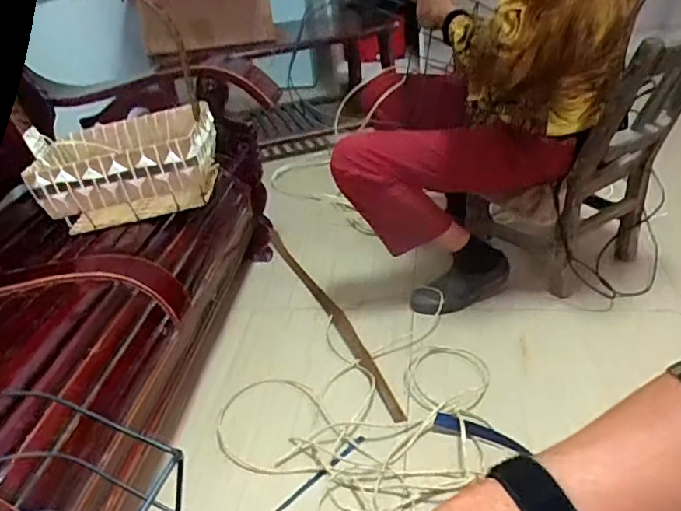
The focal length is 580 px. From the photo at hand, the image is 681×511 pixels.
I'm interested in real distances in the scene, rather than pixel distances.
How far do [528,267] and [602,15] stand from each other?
60.8cm

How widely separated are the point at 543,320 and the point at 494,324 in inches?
4.40

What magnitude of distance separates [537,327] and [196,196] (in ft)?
2.63

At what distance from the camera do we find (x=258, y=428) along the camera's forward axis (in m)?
1.10

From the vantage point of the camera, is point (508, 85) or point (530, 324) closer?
point (508, 85)

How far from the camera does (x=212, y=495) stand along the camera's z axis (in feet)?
3.25

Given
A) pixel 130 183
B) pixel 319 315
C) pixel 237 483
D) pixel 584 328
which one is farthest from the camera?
pixel 319 315

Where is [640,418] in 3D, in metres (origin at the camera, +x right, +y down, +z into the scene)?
(0.143, 0.078, 0.276)

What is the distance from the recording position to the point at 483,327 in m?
1.32

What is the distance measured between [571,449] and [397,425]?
840 millimetres

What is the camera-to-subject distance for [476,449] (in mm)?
1004

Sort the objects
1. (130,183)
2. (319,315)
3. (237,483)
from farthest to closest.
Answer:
(319,315) > (130,183) > (237,483)

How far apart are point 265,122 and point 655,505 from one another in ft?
7.59

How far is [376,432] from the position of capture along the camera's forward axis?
1.07 meters

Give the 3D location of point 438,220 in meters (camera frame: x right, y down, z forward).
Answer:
(0.211, -0.076, 1.258)

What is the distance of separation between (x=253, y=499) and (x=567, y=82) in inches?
37.62

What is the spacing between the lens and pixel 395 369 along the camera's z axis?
1.21 meters

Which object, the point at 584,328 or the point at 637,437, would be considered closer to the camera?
the point at 637,437

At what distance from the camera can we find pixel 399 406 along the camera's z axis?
3.674 feet

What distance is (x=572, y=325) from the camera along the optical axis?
4.320 ft

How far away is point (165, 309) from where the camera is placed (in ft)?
3.44

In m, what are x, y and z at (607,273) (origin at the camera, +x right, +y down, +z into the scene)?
(0.681, 0.046, 1.479)
